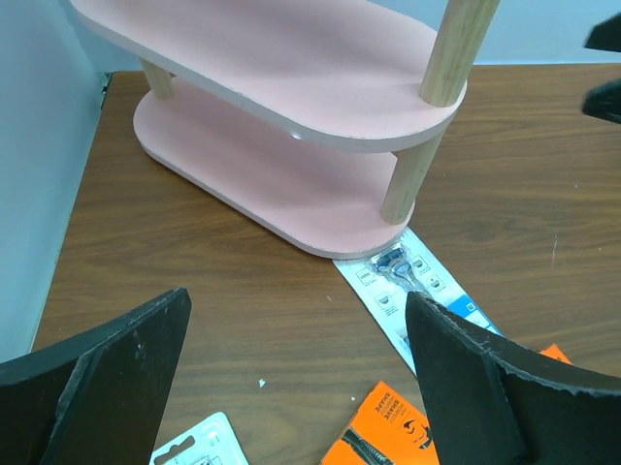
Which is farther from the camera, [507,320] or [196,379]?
[507,320]

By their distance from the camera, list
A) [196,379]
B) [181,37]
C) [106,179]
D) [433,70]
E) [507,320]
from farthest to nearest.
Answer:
[106,179] > [507,320] > [196,379] > [181,37] > [433,70]

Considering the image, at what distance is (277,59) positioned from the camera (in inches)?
12.09

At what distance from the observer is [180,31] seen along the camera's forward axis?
322 millimetres

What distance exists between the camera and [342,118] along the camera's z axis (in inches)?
10.78

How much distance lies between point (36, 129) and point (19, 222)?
0.12 meters

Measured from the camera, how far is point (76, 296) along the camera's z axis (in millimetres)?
394

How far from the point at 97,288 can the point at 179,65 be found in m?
0.25

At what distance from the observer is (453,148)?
533mm

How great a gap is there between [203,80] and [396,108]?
15.4 cm

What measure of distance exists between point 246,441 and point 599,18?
788mm

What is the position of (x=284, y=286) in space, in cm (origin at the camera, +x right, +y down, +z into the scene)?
(-3.5, 5.5, 41.2)

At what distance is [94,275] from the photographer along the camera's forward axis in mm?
407

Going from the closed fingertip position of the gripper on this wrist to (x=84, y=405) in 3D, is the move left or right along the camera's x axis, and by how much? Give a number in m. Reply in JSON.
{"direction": "left", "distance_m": 0.041}

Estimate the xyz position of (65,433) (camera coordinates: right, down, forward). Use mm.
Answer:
(-50, 39, 74)

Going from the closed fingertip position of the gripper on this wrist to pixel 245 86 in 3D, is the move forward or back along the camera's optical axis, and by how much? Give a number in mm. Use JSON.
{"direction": "forward", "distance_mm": 139}

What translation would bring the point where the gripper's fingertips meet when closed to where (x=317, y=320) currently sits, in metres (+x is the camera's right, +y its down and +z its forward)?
(0.009, 0.064, 0.246)

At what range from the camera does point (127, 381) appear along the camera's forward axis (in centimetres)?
9.8

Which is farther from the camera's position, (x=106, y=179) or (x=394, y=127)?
(x=106, y=179)

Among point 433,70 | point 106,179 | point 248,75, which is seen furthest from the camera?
point 106,179

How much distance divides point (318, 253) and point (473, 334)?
322 mm

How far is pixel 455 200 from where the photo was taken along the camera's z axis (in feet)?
1.59

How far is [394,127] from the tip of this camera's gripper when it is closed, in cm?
17.4

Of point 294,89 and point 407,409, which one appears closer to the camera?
point 294,89

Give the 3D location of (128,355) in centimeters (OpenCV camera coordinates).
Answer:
(-4.9, 3.1, 9.8)

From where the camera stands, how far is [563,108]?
590 millimetres

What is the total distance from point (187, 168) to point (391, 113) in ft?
0.92
